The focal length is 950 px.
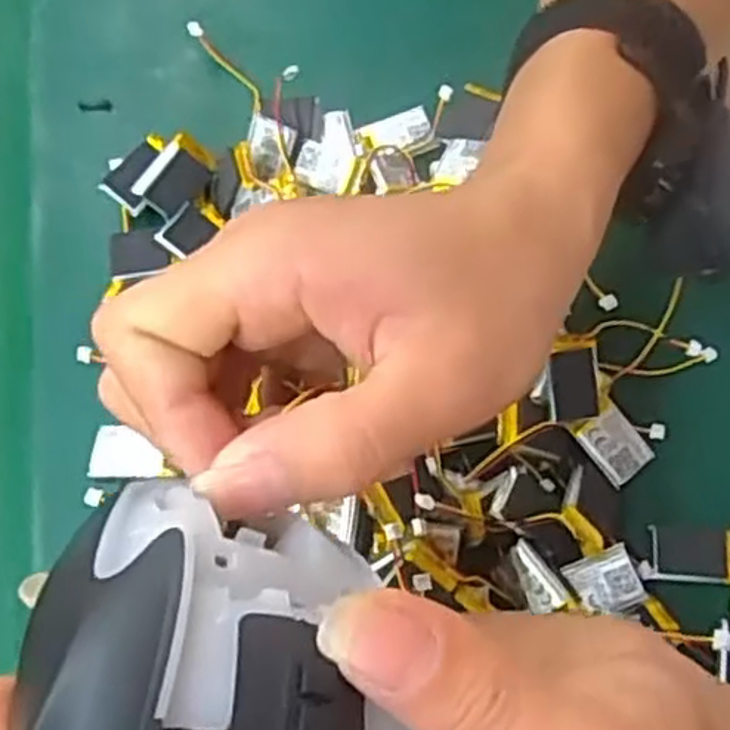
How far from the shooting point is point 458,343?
0.212m

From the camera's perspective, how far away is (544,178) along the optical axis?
0.244 meters

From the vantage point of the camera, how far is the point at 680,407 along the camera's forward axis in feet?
1.170

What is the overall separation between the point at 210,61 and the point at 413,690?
0.339 meters

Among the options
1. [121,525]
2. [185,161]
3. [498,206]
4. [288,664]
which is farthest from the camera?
[185,161]

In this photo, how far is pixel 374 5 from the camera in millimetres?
434

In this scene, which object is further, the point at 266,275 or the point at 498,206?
the point at 498,206

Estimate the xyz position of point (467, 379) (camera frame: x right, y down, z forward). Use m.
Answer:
(0.024, 0.003, 0.212)

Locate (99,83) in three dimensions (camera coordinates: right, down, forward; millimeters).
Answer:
(-116, -126, 431)

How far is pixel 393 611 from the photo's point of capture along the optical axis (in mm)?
167

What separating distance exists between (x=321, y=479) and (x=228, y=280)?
4.7cm

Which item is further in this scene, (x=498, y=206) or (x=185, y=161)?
(x=185, y=161)

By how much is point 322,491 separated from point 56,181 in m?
0.277

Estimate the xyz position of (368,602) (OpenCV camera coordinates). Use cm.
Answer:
(0.1, 4.1, 16.6)

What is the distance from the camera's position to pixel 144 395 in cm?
20.5

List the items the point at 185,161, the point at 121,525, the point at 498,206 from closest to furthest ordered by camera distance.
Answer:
the point at 121,525 → the point at 498,206 → the point at 185,161

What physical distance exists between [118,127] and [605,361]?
23.5cm

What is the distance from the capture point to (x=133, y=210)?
0.394m

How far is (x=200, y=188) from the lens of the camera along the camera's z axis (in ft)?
1.280

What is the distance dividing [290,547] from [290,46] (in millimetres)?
293

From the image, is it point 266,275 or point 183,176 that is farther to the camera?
point 183,176

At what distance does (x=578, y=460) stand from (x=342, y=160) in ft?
0.514

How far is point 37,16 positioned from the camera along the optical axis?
45.3 centimetres
